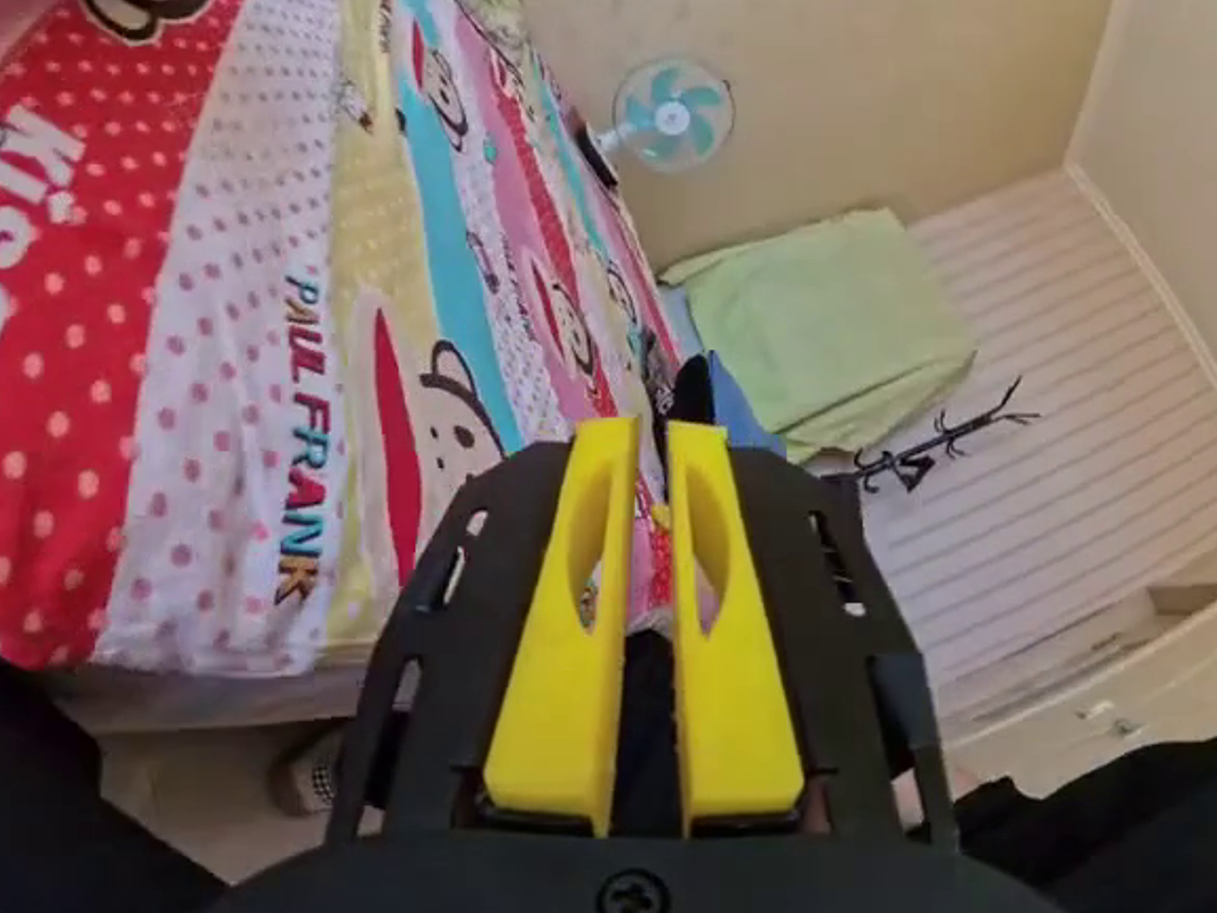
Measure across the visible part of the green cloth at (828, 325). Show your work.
Real size ≈ 103.4 cm
Edges: (775, 239), (894, 431)
Size in the image = √((894 - 775)² + (431 - 239)²) = 226 px
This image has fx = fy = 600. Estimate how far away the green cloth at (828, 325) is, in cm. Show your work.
Distance from the camera = focal length × real size / size in the image = 600 × 103.4 / 226 = 274.5 cm
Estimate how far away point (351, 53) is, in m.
0.469
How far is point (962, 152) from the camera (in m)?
2.530
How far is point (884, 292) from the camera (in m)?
2.544
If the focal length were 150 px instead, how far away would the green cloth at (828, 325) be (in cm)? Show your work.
Distance from the camera = focal length × real size / size in the image = 150 × 103.4 / 226 = 68.6 cm
